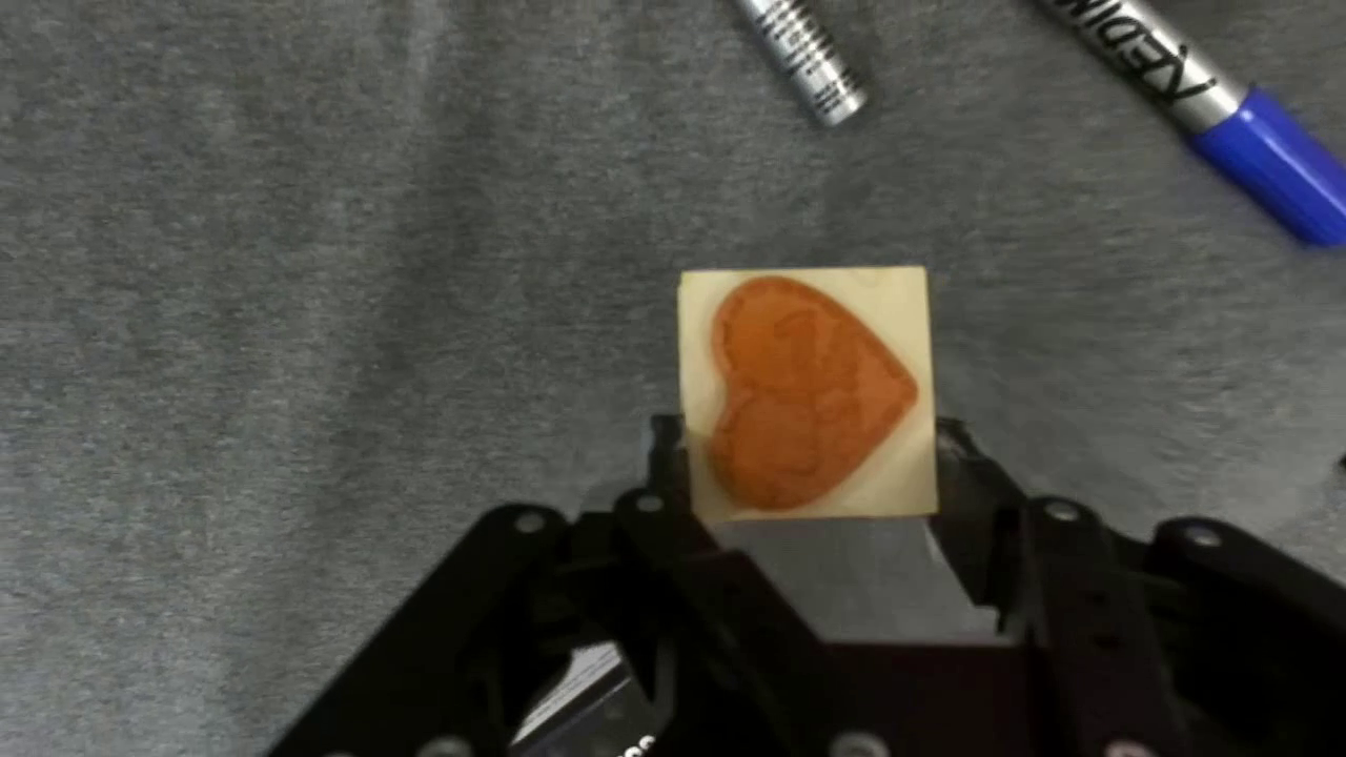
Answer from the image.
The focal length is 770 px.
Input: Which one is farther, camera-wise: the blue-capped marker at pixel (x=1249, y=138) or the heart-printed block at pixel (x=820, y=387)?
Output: The blue-capped marker.
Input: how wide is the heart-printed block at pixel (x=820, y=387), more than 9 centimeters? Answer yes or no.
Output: No.
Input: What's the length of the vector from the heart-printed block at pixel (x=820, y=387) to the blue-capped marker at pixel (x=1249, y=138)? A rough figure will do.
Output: About 15 centimeters.
